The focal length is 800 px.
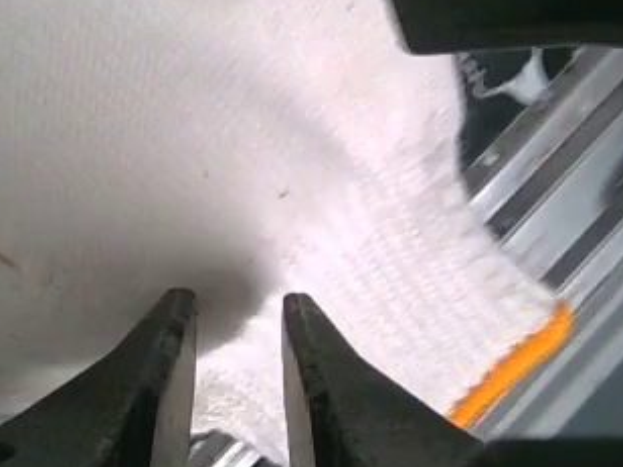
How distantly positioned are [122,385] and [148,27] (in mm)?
73

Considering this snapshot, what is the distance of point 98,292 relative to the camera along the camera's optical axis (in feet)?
0.51

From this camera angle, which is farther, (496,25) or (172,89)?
(172,89)

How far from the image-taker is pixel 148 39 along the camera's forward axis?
142 mm

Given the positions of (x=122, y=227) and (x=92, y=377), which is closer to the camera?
(x=92, y=377)

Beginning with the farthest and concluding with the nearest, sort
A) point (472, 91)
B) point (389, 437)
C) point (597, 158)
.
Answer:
point (597, 158) > point (472, 91) > point (389, 437)

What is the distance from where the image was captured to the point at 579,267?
0.790 ft

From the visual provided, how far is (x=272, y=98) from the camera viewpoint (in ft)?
0.51

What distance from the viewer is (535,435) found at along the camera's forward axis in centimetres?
26.0

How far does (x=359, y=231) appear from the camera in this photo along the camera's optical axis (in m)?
0.17

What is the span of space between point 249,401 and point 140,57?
0.258 ft

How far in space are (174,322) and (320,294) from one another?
0.194 ft

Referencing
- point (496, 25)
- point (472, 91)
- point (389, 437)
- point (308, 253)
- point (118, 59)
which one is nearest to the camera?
point (389, 437)

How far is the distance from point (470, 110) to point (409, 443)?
0.14 metres

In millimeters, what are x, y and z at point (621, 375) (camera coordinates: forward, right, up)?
(264, 99, -45)

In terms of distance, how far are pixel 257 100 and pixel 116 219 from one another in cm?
3.6

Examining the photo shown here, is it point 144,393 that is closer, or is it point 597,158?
point 144,393

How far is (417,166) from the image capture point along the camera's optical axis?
0.18 metres

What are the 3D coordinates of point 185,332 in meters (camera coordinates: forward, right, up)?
(0.124, -0.020, -0.015)

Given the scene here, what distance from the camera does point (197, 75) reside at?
148 millimetres

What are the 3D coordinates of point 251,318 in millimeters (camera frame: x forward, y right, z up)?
(171, -13, -18)

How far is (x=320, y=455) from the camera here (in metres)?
0.07

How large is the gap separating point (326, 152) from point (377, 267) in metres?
0.03
